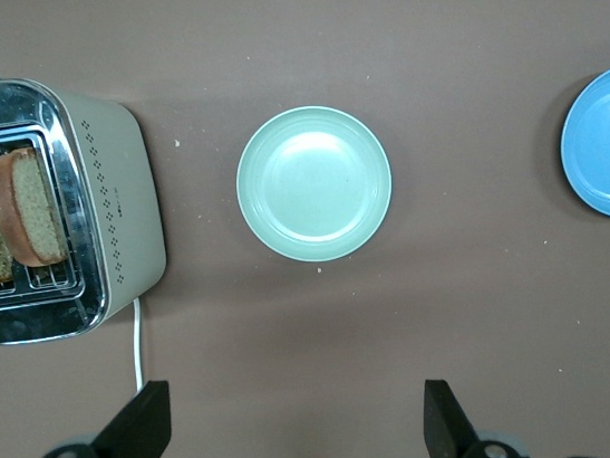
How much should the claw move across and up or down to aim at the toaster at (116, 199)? left by 21.2 centimetres, up by 6.4 centimetres
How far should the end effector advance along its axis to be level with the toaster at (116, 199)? around 29.8 centimetres
